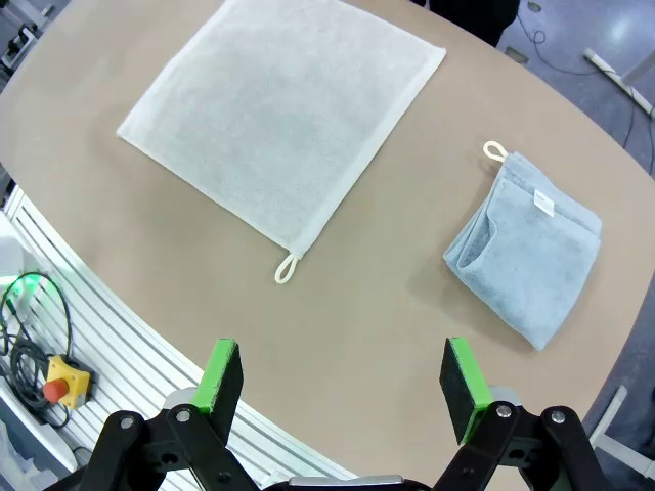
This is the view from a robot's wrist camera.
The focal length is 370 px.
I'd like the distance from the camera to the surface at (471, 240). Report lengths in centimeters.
40 centimeters.
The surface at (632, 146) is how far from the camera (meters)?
1.30 meters.
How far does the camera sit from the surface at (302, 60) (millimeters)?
464 millimeters.
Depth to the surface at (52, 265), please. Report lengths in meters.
0.60 meters.
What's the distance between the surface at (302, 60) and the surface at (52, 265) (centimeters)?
60 centimeters.
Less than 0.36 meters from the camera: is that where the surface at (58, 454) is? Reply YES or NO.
NO.
